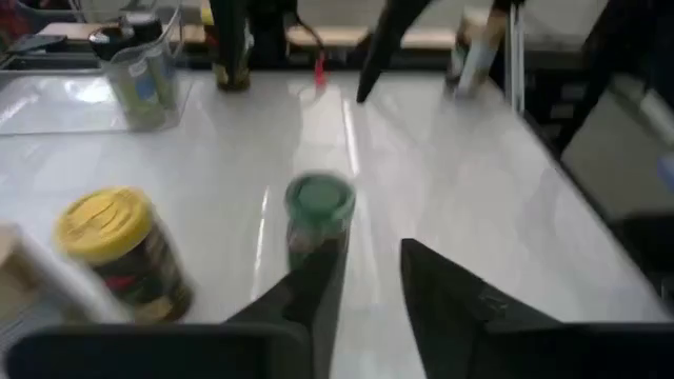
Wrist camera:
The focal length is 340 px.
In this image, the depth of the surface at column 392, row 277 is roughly 12 in.
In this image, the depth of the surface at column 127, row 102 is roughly 15 in.
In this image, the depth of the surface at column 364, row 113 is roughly 19 in.
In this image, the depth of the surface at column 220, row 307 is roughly 11 in.
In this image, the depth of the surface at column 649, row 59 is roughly 23 in.
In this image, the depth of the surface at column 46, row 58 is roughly 20 in.
